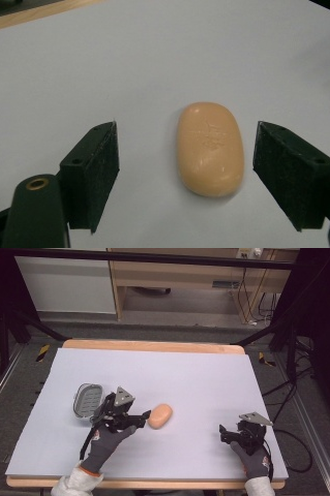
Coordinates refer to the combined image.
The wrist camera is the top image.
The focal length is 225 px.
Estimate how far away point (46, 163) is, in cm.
19.6
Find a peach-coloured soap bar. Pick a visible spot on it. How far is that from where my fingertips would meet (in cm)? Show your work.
Where the fingertips would meet: pixel (182, 139), depth ≈ 11.4 cm
Peach-coloured soap bar: pixel (211, 150), depth ≈ 18.4 cm
Ahead = object depth − fingertip depth = 18.4 − 11.4 = 7.0 cm
Right of the fingertips ≈ 3.1 cm
Down from the fingertips ≈ 1.4 cm
Straight-line distance = √(ahead² + right² + down²) = √(7.0² + 3.1² + 1.4²) = 7.8 cm
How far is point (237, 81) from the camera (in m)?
0.269
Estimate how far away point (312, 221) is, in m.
0.070
